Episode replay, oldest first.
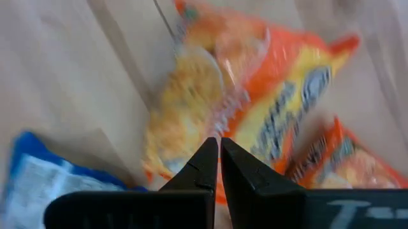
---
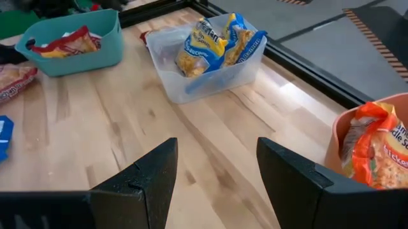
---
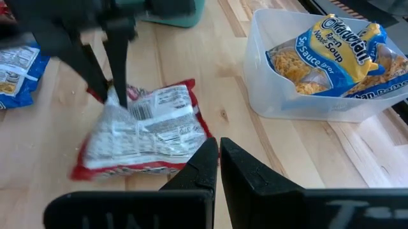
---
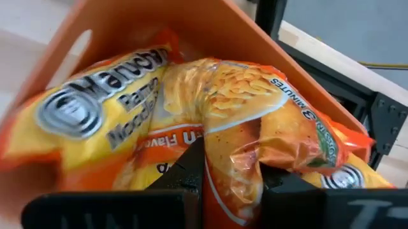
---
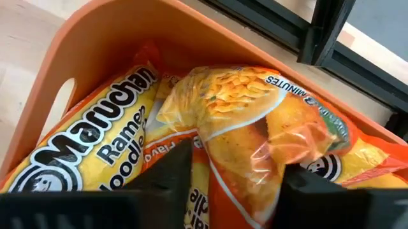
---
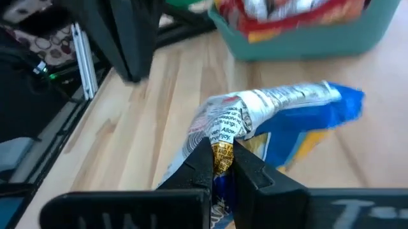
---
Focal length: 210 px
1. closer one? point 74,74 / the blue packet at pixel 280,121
blue packet at pixel 280,121
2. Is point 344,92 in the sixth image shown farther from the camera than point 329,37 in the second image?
Nope
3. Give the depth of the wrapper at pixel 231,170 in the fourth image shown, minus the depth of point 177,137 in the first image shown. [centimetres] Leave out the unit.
-6.2
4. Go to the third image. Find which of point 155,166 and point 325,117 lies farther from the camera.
point 325,117
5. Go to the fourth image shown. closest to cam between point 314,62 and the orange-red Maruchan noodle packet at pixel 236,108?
orange-red Maruchan noodle packet at pixel 236,108
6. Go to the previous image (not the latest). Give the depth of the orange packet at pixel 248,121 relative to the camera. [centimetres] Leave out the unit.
7.6
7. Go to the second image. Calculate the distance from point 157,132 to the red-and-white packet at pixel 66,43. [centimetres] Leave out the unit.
25.8
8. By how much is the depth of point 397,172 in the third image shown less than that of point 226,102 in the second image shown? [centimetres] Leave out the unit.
11.3
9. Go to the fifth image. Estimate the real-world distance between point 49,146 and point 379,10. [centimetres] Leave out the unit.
25.2
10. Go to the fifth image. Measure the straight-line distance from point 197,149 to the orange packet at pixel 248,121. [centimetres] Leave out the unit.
2.8
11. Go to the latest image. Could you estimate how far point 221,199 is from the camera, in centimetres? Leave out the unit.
8.5
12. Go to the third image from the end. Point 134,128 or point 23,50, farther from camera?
point 23,50
